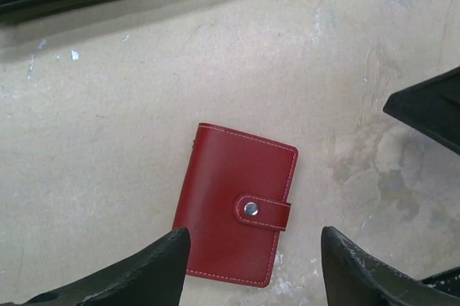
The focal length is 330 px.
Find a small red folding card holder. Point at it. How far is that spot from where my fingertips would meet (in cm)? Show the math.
Where the fingertips would meet: pixel (254, 235), depth ≈ 14.8 cm
Small red folding card holder: pixel (232, 208), depth ≈ 23.1 cm
Forward = object depth − fingertip depth = 23.1 − 14.8 = 8.3 cm
Right of the fingertips ≈ -1.9 cm
Down from the fingertips ≈ -0.5 cm
Straight-line distance = √(forward² + right² + down²) = √(8.3² + (-1.9)² + (-0.5)²) = 8.5 cm
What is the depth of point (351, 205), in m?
0.27
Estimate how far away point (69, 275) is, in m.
0.23
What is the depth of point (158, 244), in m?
0.12
